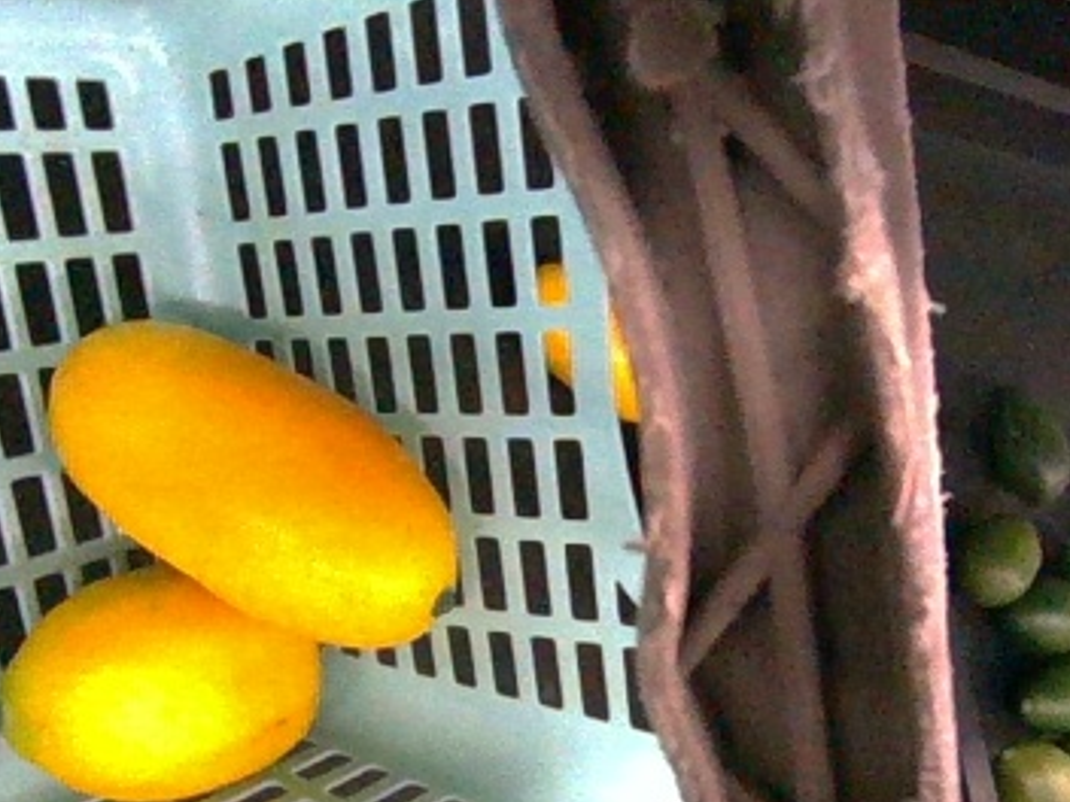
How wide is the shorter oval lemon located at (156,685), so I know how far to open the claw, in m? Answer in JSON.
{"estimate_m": 0.068}
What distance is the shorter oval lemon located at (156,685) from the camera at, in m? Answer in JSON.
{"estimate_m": 0.286}
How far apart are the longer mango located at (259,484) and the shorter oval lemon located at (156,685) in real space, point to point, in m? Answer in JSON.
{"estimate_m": 0.054}
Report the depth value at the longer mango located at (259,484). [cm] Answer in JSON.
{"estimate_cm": 28.0}
